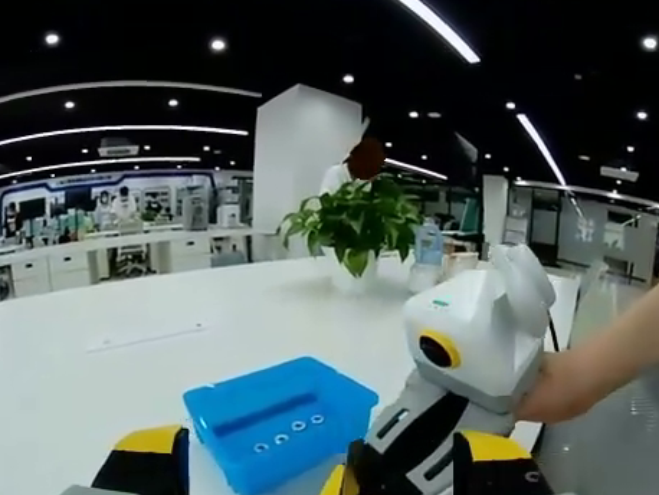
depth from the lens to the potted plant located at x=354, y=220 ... 29.2 in
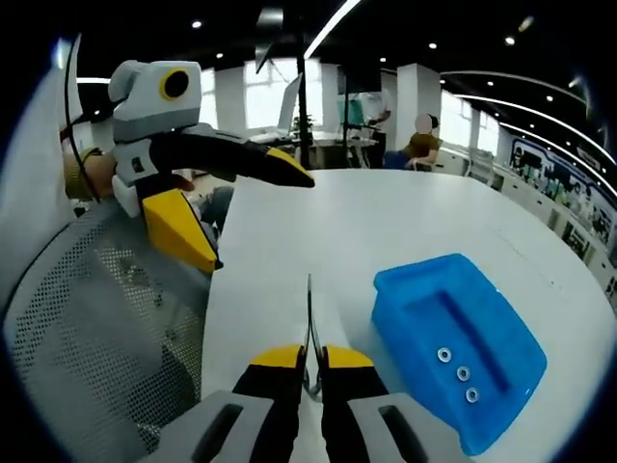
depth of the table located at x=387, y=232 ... 12.7 in
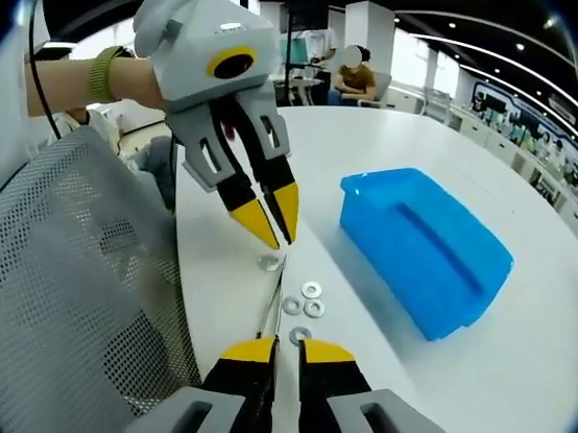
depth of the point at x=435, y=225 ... 8.6 in
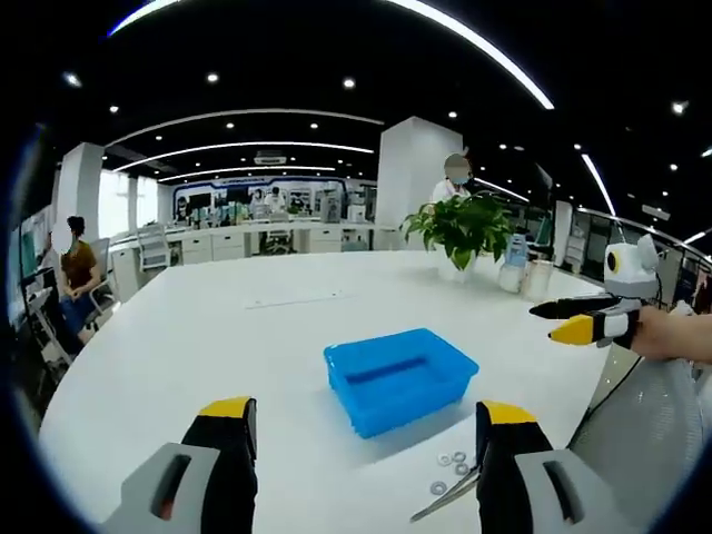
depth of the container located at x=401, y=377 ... 12.5 in
